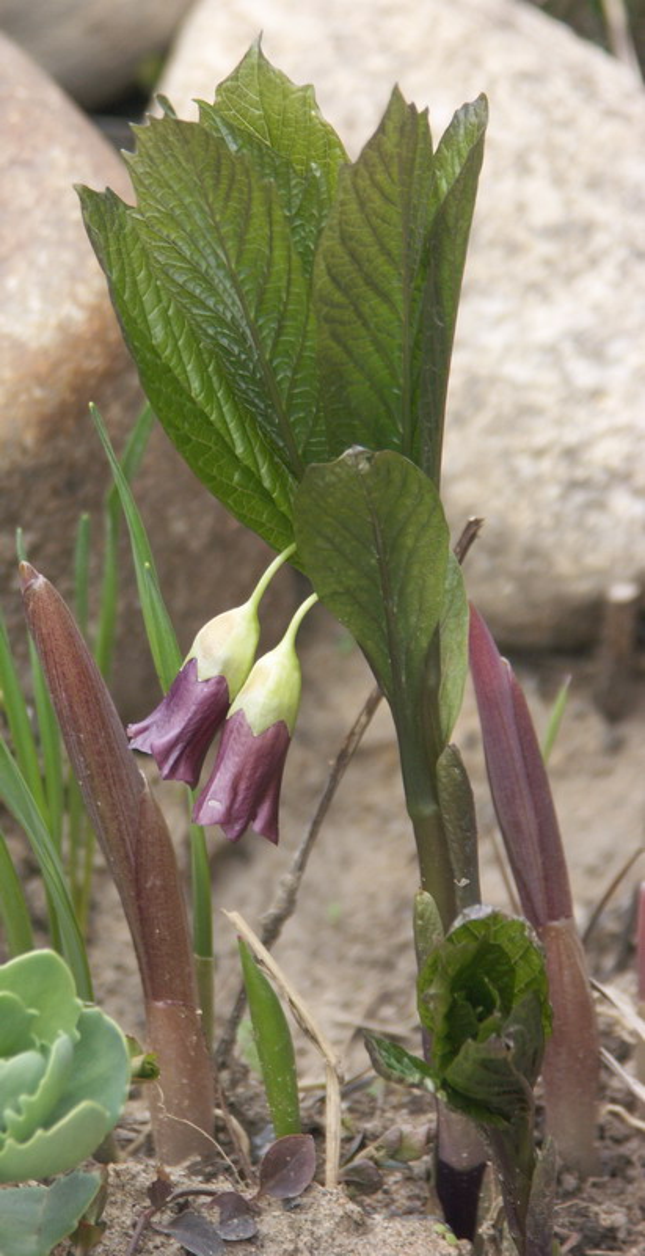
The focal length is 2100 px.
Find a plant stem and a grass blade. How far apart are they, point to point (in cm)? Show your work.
Plant stem: pixel (300, 864), depth ≈ 37.1 cm
Grass blade: pixel (113, 540), depth ≈ 40.4 cm
Difference across the image ≈ 6.9 cm
Depth difference = 40.4 - 37.1 = 3.3 cm
Straight-line distance = sqrt(difference across the image^2 + depth difference^2) = sqrt(6.9^2 + 3.3^2) = 7.6 cm
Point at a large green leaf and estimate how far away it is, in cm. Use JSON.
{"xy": [396, 281], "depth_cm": 29.3}
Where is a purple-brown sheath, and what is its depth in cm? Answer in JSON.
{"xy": [129, 868], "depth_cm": 32.7}
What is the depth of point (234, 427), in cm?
31.2
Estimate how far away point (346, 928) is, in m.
0.555
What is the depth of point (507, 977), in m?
0.296
